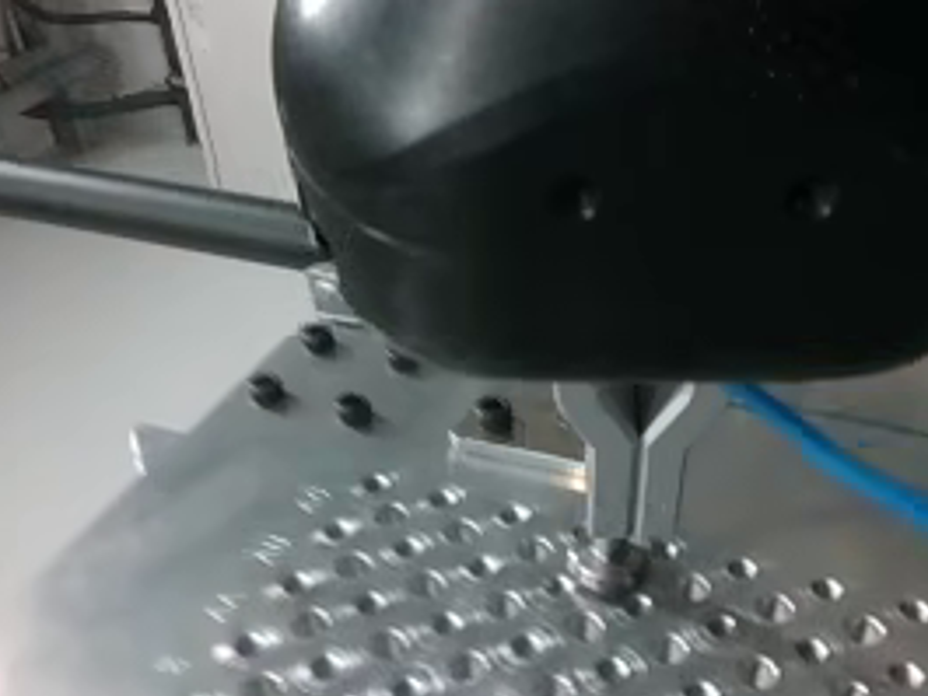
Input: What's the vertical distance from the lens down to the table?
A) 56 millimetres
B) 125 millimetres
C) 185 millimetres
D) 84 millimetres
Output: C
